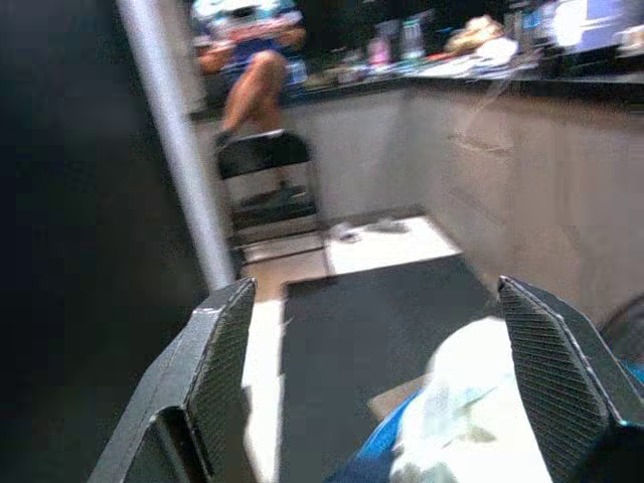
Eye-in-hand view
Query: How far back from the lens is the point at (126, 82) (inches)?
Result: 32.2 in.
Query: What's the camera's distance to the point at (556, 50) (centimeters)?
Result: 95.3 cm.
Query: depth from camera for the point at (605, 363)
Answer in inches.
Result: 2.9 in.
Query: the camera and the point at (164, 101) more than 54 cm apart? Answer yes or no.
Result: Yes.
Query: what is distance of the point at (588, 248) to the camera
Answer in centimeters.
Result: 96.5 cm.
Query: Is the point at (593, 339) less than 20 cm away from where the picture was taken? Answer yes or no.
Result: Yes.
